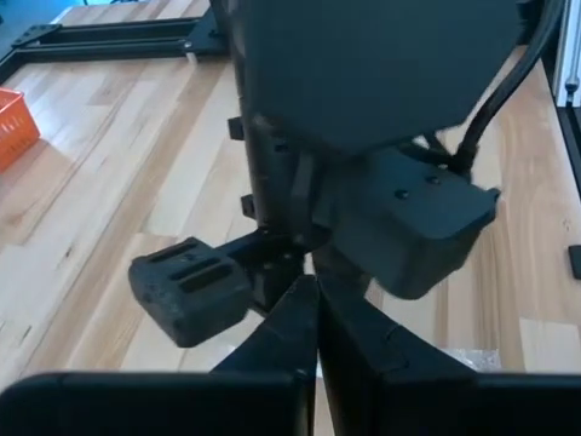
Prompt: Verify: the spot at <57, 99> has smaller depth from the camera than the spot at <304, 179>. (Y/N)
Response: N

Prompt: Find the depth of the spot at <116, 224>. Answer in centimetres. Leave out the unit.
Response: 36.7

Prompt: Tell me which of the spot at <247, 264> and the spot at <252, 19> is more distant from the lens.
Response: spot at <247, 264>

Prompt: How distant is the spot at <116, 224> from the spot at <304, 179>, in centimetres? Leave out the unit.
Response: 27.0

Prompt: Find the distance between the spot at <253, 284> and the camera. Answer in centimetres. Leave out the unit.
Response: 17.3

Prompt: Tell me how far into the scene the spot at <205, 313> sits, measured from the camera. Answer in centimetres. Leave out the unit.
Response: 14.6

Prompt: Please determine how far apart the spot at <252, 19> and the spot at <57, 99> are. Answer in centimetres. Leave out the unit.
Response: 55.8

